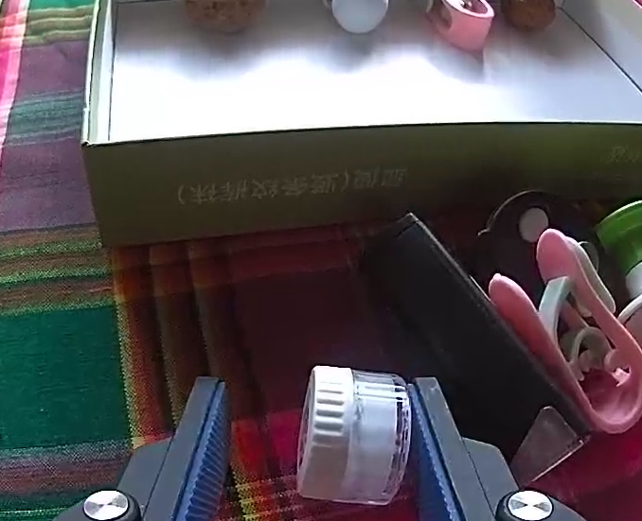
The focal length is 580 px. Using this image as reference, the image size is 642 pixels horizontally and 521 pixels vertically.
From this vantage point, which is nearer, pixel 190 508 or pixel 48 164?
pixel 190 508

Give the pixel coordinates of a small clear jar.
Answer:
(353, 434)

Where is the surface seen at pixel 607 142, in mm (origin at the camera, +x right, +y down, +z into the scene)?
(88, -36, 161)

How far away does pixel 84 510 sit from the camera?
0.075 m

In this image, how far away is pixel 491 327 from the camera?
11.8 centimetres

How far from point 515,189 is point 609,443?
0.080 metres

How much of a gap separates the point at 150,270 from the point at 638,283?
0.430 feet

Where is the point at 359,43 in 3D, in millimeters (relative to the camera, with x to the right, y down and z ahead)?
(16, -89, 229)

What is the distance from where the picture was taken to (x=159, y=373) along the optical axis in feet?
0.431

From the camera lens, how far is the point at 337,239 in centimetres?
16.3

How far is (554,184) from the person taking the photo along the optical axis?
17.2 cm

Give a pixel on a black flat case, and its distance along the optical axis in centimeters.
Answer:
(467,333), 11.8 centimeters

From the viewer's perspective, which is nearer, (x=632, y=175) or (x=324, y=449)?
(x=324, y=449)

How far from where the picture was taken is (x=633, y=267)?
0.145m

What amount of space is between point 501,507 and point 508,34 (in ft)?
0.779

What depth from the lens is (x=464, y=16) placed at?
0.228 meters

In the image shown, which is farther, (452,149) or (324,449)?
(452,149)

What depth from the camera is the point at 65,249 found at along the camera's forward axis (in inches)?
5.86

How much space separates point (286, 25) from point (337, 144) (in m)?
0.119
